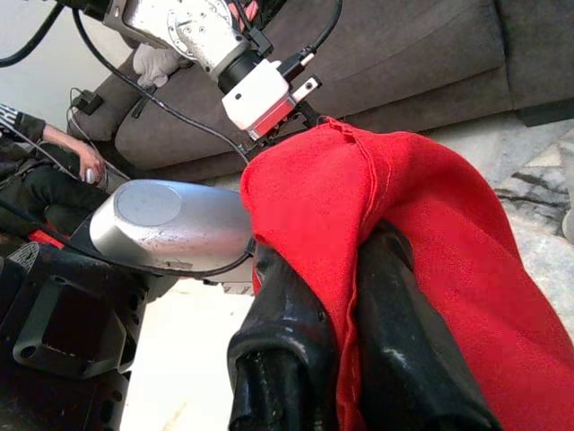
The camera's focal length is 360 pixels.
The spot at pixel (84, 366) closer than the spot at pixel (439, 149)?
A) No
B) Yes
A
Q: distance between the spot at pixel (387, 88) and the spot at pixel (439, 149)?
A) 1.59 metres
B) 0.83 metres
B
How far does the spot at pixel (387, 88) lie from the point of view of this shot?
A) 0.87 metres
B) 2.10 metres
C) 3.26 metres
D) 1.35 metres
A
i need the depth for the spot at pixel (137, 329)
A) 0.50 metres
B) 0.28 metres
B
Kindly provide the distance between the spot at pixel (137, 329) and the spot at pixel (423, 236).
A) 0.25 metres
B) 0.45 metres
A
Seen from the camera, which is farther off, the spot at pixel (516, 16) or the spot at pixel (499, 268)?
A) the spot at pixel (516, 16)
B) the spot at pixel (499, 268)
A
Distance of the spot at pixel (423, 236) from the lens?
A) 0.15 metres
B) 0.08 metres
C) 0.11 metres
C
